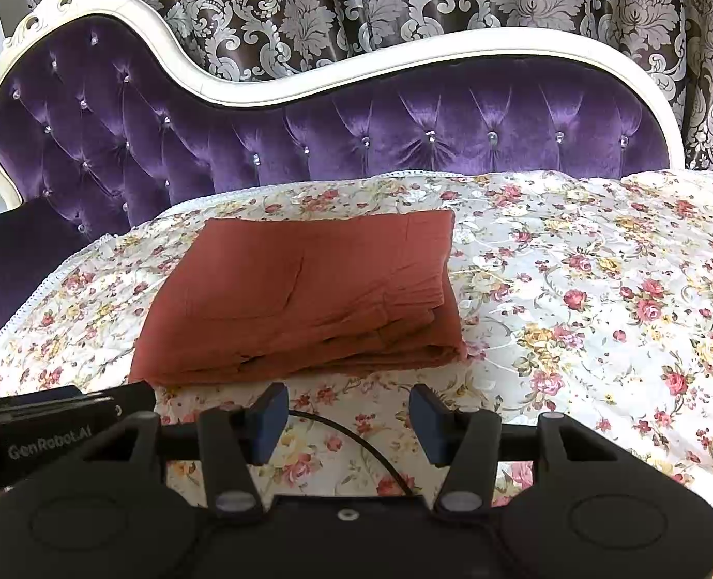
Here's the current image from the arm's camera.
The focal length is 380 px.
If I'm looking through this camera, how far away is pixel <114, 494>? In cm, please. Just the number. 5
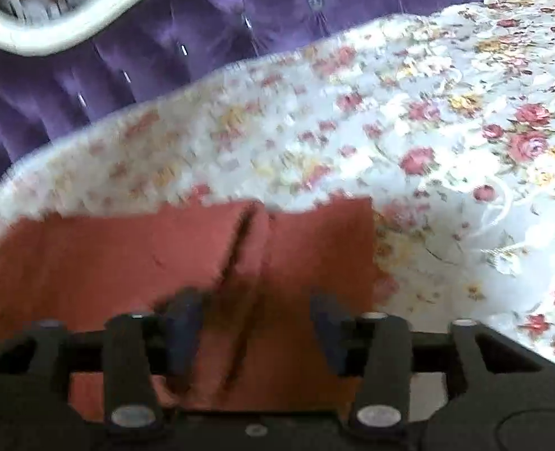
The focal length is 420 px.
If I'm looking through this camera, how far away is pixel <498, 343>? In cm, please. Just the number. 8
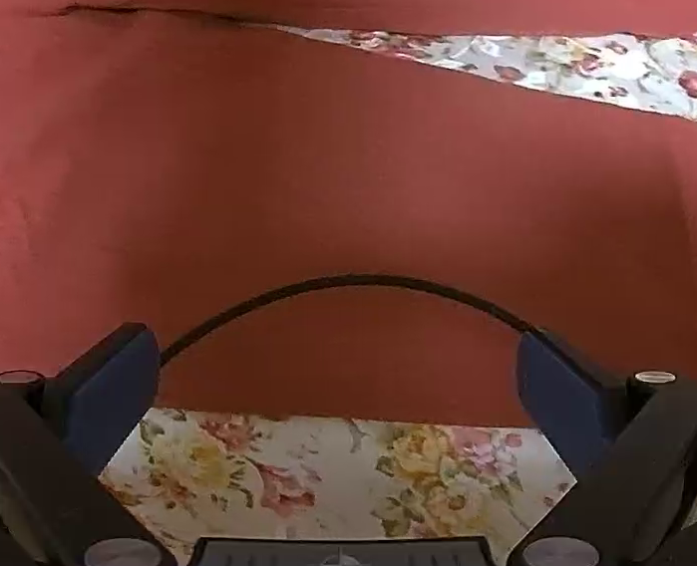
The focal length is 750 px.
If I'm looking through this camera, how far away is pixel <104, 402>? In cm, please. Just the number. 11
